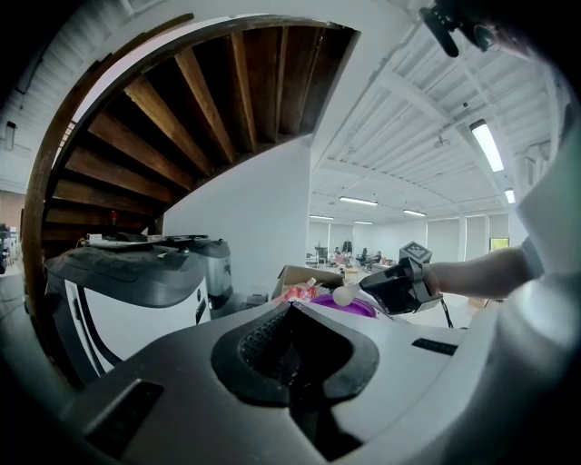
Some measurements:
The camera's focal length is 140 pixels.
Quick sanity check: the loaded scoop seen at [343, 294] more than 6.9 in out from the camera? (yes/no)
Yes
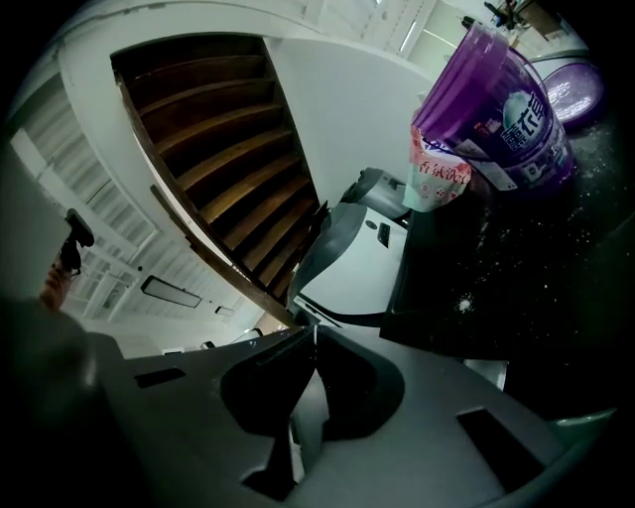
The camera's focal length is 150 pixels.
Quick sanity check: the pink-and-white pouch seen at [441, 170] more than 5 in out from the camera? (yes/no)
Yes
